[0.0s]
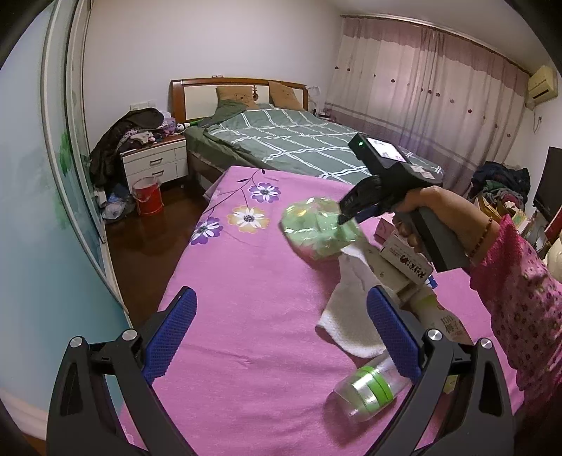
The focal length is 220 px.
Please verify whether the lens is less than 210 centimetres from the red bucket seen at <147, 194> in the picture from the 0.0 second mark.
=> yes
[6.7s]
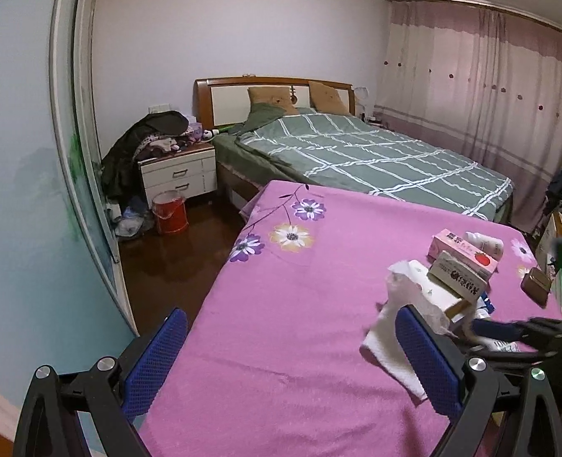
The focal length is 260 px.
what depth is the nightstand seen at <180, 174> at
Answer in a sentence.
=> In this image, the depth of the nightstand seen at <180, 174> is roughly 179.6 centimetres.
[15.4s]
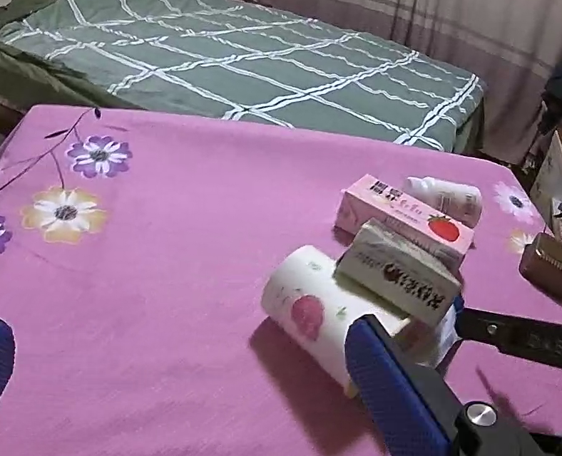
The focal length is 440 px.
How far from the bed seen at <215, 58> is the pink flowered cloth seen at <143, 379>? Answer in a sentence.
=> A straight line from the pink flowered cloth seen at <143, 379> to the bed seen at <215, 58> would be 134.9 centimetres long.
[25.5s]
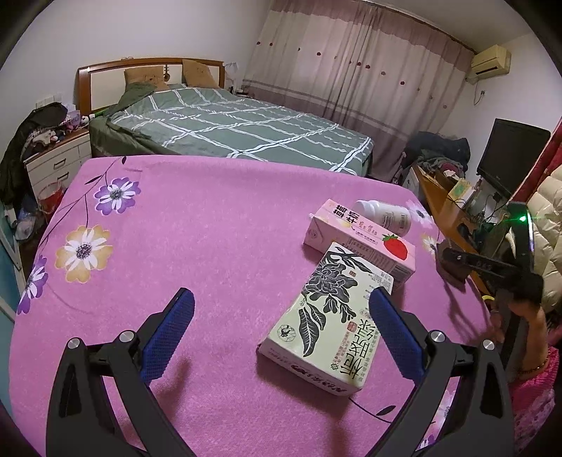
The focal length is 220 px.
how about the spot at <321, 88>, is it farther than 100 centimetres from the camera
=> yes
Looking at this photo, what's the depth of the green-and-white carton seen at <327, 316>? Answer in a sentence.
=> In this image, the depth of the green-and-white carton seen at <327, 316> is roughly 14.0 centimetres.
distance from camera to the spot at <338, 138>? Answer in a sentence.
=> The distance between the lens and the spot at <338, 138> is 146.0 centimetres.
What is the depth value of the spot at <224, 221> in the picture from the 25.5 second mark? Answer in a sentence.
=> Seen from the camera, the spot at <224, 221> in the picture from the 25.5 second mark lies at a depth of 22.9 centimetres.
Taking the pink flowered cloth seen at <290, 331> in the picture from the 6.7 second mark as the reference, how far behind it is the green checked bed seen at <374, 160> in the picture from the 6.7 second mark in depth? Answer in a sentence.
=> The range offset of the green checked bed seen at <374, 160> in the picture from the 6.7 second mark beyond the pink flowered cloth seen at <290, 331> in the picture from the 6.7 second mark is 122.3 centimetres.
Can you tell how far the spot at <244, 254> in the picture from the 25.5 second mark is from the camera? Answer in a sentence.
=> From the lens, the spot at <244, 254> in the picture from the 25.5 second mark is about 20.5 centimetres away.
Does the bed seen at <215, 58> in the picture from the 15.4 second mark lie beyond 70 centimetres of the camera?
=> yes
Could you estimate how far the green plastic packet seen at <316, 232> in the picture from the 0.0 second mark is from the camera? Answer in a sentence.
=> The depth of the green plastic packet seen at <316, 232> in the picture from the 0.0 second mark is 34.4 centimetres.
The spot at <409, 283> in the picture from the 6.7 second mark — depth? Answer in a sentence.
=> The camera depth at the spot at <409, 283> in the picture from the 6.7 second mark is 27.6 centimetres.
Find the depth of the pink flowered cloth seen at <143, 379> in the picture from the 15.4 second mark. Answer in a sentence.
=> The distance between the camera and the pink flowered cloth seen at <143, 379> in the picture from the 15.4 second mark comes out to 23.9 centimetres.
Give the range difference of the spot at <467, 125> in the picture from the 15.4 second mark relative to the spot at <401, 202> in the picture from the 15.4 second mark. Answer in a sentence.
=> Depth-wise, the spot at <467, 125> in the picture from the 15.4 second mark exceeds the spot at <401, 202> in the picture from the 15.4 second mark by 114.8 centimetres.
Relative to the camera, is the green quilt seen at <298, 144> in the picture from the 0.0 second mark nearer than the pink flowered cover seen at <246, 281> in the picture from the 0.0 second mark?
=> no
